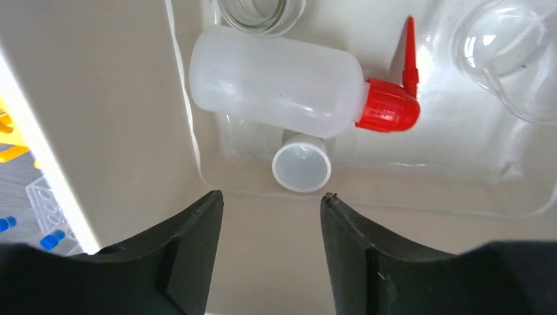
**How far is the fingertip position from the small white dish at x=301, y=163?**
7.7 centimetres

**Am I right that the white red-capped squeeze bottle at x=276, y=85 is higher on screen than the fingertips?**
Yes

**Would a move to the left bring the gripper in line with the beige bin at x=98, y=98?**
Yes

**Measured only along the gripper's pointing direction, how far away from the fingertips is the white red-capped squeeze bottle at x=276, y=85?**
7.0 centimetres

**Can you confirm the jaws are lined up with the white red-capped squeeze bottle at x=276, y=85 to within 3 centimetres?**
Yes

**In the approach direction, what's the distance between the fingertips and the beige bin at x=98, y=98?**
2.1 centimetres

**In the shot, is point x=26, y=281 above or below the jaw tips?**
Below

